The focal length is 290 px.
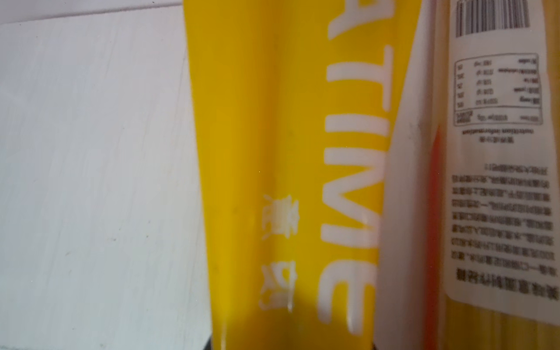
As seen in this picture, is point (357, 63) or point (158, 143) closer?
point (357, 63)

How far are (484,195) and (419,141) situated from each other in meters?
0.041

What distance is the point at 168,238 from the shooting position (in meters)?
0.158

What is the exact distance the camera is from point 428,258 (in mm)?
130

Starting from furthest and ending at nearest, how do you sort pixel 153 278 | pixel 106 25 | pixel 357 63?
pixel 106 25
pixel 153 278
pixel 357 63

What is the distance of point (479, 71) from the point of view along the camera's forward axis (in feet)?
0.394

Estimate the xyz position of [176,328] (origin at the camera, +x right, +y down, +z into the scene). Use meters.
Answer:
(-0.049, 0.067, 0.148)

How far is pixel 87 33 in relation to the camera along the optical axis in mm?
201

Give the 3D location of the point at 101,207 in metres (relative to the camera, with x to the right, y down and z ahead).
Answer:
(-0.101, 0.016, 0.169)

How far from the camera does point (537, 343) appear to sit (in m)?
0.095

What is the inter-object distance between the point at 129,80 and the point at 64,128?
50 millimetres

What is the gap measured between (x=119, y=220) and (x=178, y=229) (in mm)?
36

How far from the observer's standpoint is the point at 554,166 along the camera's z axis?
10.2 cm

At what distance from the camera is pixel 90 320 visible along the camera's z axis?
0.516ft

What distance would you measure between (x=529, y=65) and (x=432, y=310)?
0.327 ft

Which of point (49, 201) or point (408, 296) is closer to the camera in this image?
point (408, 296)

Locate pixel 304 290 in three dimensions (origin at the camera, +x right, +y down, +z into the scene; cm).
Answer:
(0.5, 2.1, 6.1)

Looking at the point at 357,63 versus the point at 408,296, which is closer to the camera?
the point at 357,63

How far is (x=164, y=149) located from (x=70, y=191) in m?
0.061

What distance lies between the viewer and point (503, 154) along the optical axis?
0.360 feet

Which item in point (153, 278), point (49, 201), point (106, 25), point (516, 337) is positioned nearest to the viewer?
point (516, 337)

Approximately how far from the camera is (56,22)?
0.687ft

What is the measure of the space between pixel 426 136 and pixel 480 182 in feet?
0.124
